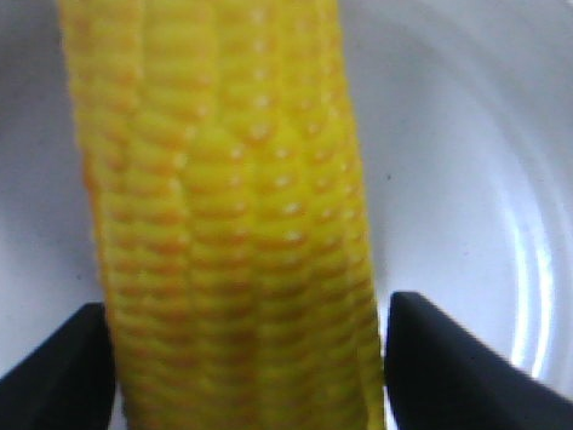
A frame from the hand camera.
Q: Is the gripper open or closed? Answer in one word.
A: Open
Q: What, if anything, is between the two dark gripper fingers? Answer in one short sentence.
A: A yellow ear of corn is between the fingers.
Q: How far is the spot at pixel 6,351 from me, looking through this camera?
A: ~139 mm.
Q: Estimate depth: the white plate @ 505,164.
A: ~119 mm.
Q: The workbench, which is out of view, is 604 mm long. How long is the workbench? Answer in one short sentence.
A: The workbench is 604 mm long.
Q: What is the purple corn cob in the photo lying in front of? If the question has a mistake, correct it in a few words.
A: The corn is yellow, not purple.
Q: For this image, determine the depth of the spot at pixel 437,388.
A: ~97 mm.
